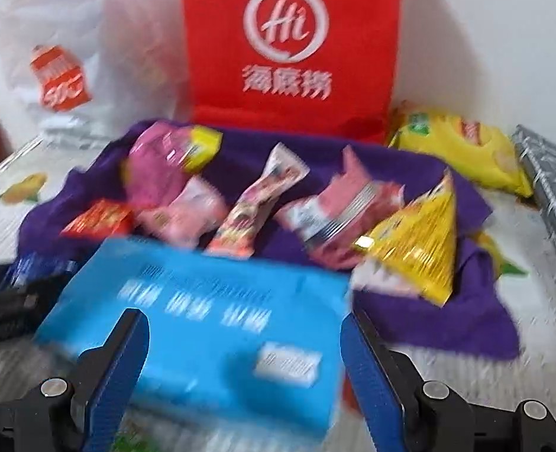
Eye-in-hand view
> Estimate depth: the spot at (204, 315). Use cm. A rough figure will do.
Around 16 cm
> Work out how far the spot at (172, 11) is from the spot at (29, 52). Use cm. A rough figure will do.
Around 20 cm
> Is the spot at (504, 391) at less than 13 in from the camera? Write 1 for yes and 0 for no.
1
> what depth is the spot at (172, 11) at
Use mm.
Around 424 mm
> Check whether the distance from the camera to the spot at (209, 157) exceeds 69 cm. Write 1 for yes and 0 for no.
0
